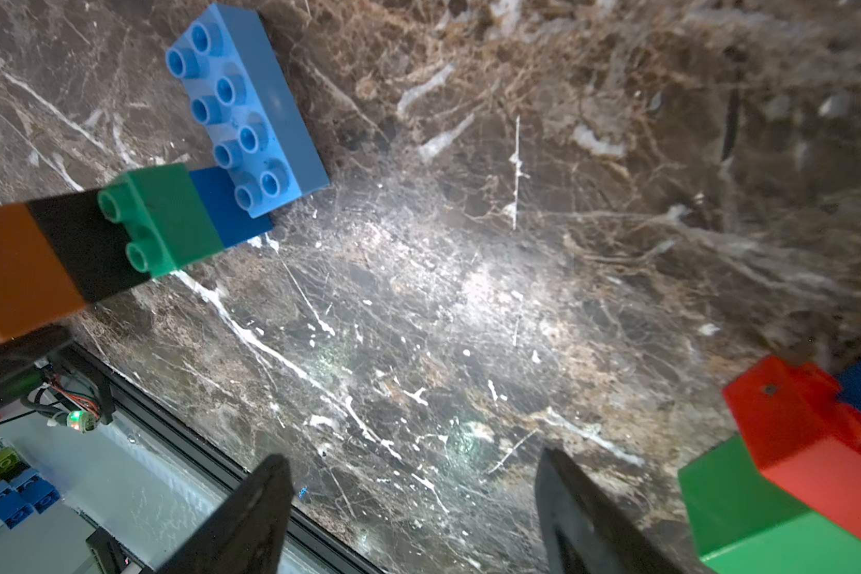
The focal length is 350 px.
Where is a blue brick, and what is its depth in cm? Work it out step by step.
Pixel: (222, 57)
Endpoints: (203, 125), (287, 86)
Size in pixels = √((287 − 203)² + (125 − 86)²) = 93 px
True size ≈ 3.5 cm
Distance from the camera = focal length × true size / size in pixels = 350 × 3.5 / 93 = 13.2 cm
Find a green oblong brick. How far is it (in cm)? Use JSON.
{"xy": [153, 202], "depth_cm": 11.3}
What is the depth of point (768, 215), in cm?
9.7
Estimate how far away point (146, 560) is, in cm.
58.8
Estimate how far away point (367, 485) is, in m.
0.233
